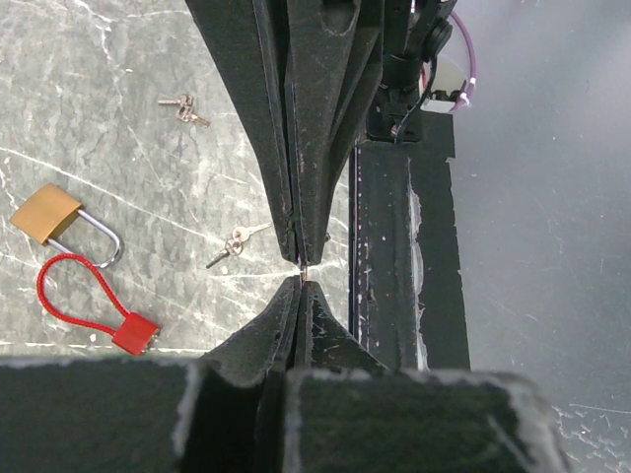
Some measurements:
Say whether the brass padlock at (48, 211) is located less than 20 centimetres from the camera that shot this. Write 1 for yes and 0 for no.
0

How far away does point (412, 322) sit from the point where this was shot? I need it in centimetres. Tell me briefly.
Point (412, 322) is at a depth of 45.2 centimetres.

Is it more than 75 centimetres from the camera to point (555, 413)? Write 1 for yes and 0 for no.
0

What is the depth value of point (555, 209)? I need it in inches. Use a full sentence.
From the viewpoint of this photo, point (555, 209) is 20.4 inches away.

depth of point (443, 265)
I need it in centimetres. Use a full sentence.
Seen from the camera, point (443, 265) lies at a depth of 47.6 centimetres.

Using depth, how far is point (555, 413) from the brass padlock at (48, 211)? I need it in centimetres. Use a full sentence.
The vector from point (555, 413) to the brass padlock at (48, 211) has a length of 56.7 centimetres.

